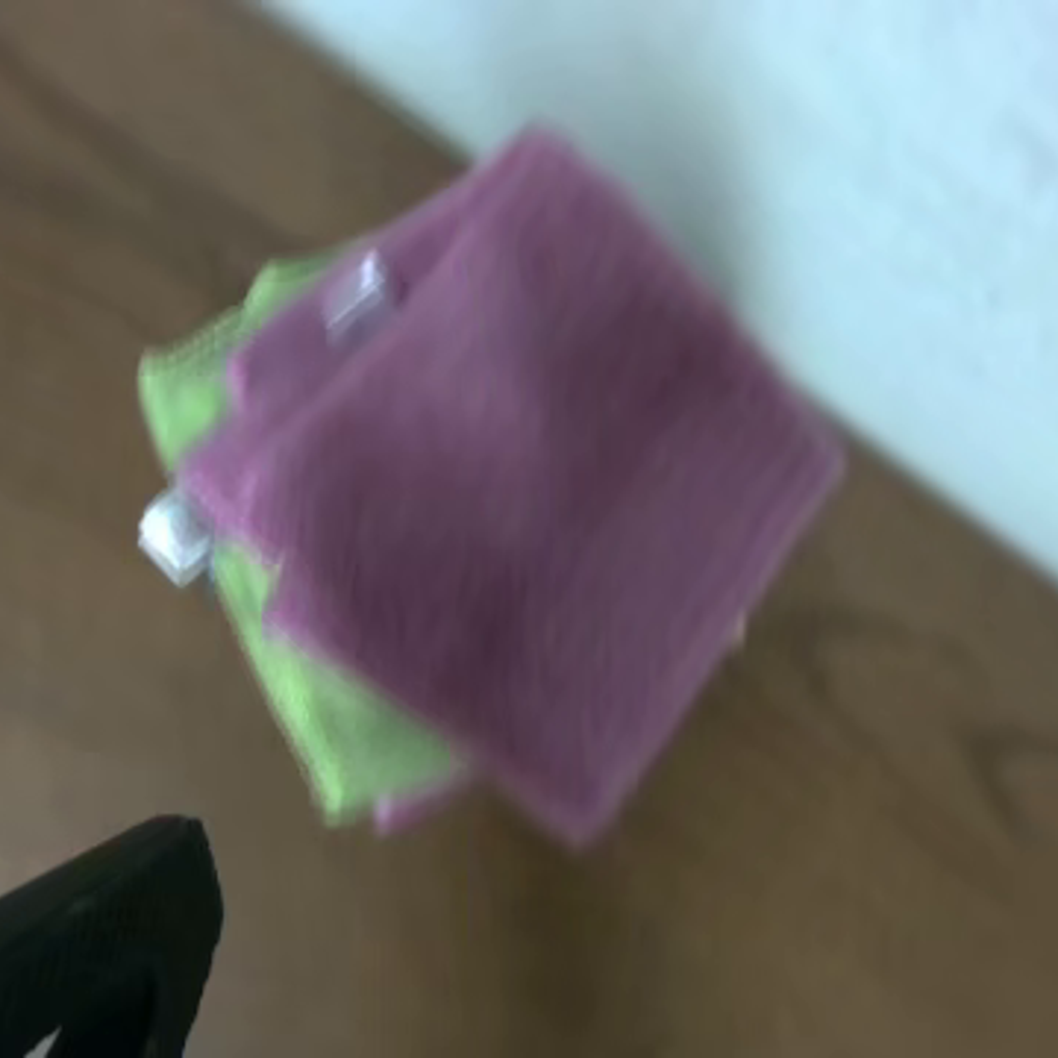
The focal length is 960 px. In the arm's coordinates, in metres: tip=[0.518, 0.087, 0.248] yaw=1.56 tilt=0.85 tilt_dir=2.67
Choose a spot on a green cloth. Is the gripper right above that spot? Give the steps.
Green cloth: at (336, 724)
Going straight down, the gripper lands at: (289, 824)
Offset right in the image ≈ 0.002 m
Offset up in the image ≈ 0.028 m
Image right, in the arm's axes = (cos(yaw), sin(yaw)) = (cos(1.56), sin(1.56)) = (0.011, 1.000)
Image up, in the arm's axes = (-sin(yaw), cos(yaw)) = (-1.000, 0.011)
Move = offset right × image right + offset up × image up = 0.002 × (0.011, 1.000) + 0.028 × (-1.000, 0.011) = (-0.028, 0.002) m
Target = tip + move = (0.518, 0.087) + (-0.028, 0.002) = (0.490, 0.089) m
Length of the move = √((-0.028)² + 0.002²) = 0.028 m
Lined up (within 0.02 m)? 0.028 ≥ 0.02, so no
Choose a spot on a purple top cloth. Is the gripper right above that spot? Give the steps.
Purple top cloth: at (506, 489)
Going straight down, the gripper lands at: (289, 824)
Offset right in the image ≈ 0.030 m
Offset up in the image ≈ 0.086 m
Image right, in the arm's axes = (cos(yaw), sin(yaw)) = (cos(1.56), sin(1.56)) = (0.011, 1.000)
Image up, in the arm's axes = (-sin(yaw), cos(yaw)) = (-1.000, 0.011)
Move = offset right × image right + offset up × image up = 0.030 × (0.011, 1.000) + 0.086 × (-1.000, 0.011) = (-0.086, 0.031) m
Target = tip + move = (0.518, 0.087) + (-0.086, 0.031) = (0.432, 0.118) m
Length of the move = √((-0.086)² + 0.031²) = 0.091 m
Lined up (within 0.02 m)? 0.091 ≥ 0.02, so no
